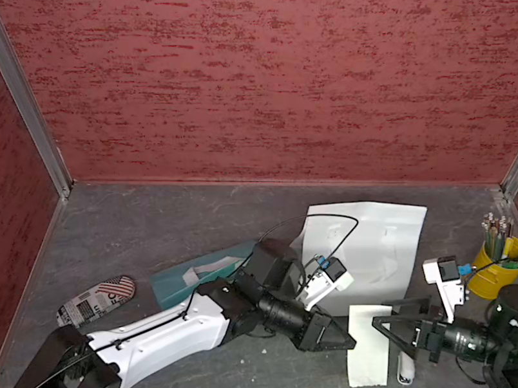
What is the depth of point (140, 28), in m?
0.93
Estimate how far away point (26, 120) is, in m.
1.08
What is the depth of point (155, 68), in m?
1.00
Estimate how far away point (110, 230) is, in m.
1.14
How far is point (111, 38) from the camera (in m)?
0.95
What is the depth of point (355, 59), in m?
0.98
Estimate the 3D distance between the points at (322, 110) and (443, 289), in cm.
55.8
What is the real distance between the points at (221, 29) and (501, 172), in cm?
81.0
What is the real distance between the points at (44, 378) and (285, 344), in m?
0.57
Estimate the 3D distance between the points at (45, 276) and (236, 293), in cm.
61.6
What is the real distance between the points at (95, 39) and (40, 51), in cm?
12.6
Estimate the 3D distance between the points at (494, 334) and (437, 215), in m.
0.59
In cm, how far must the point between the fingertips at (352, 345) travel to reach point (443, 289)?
17.2
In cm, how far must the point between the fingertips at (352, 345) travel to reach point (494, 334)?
21.1
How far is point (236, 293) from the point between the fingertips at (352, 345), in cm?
22.6
